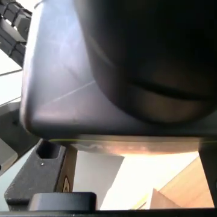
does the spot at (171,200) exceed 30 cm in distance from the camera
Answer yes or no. yes
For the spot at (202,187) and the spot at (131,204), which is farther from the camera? the spot at (131,204)
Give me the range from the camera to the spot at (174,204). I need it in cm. ~74.0 cm
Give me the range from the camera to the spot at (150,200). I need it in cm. ~70.2 cm
